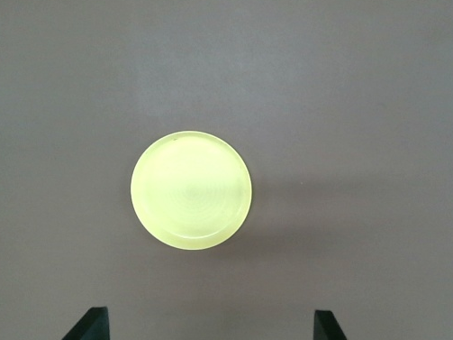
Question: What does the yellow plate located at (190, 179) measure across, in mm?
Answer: 189mm or so.

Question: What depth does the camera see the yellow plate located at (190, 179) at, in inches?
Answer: Somewhere near 21.6in.

